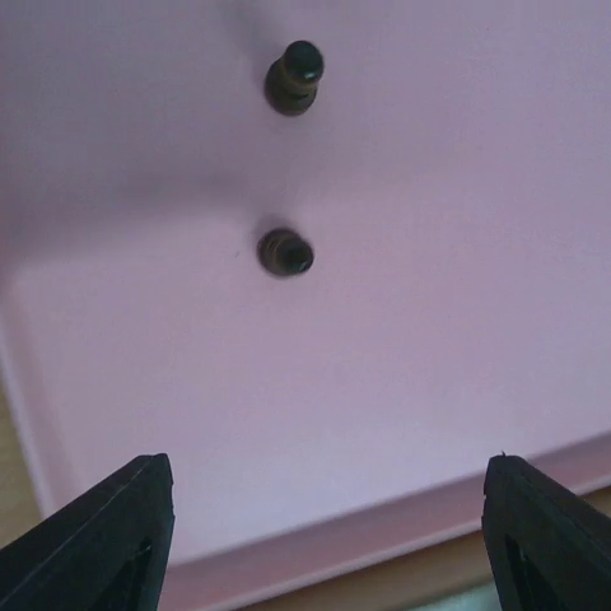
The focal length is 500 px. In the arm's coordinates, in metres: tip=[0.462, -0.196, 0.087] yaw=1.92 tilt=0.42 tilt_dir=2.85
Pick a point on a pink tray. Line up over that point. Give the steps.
Pink tray: pixel (507, 175)
Going straight down, the gripper lands at: (274, 392)
Error right in the picture ≈ 0.083 m
Error up in the picture ≈ 0.073 m
Picture right, in the arm's axes = (cos(yaw), sin(yaw)) = (cos(1.92), sin(1.92)) = (-0.342, 0.940)
Picture up, in the arm's axes = (-sin(yaw), cos(yaw)) = (-0.940, -0.342)
Move = error right × picture right + error up × picture up = 0.083 × (-0.342, 0.940) + 0.073 × (-0.940, -0.342) = (-0.097, 0.053) m
Goal = tip + move = (0.462, -0.196) + (-0.097, 0.053) = (0.365, -0.143) m
Length of the move = √((-0.097)² + 0.053²) = 0.111 m
Lined up to begin with (within 0.02 m)? 0.111 ≥ 0.02, so no
